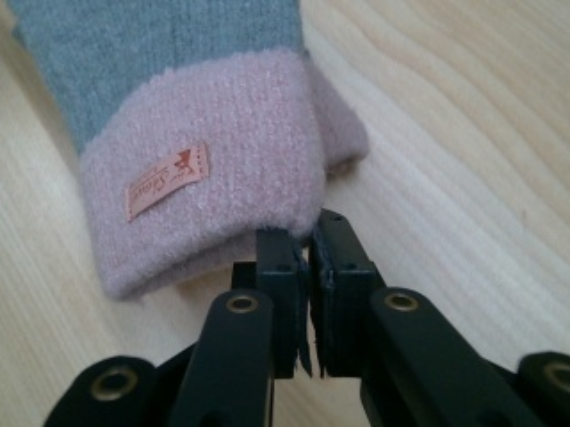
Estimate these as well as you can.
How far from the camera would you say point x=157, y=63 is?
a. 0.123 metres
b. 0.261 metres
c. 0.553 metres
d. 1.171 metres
a. 0.123 metres

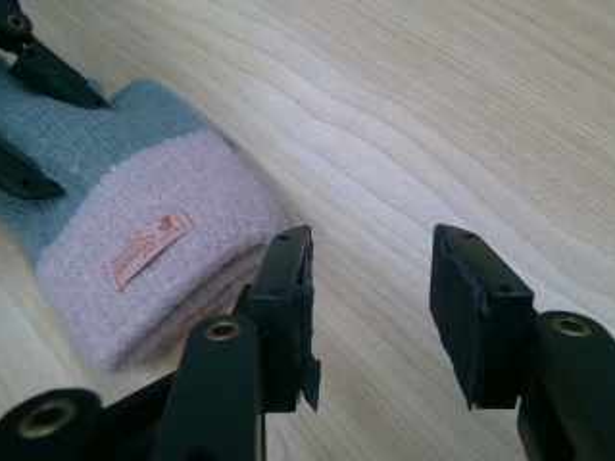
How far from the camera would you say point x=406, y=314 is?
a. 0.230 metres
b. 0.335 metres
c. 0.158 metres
c. 0.158 metres

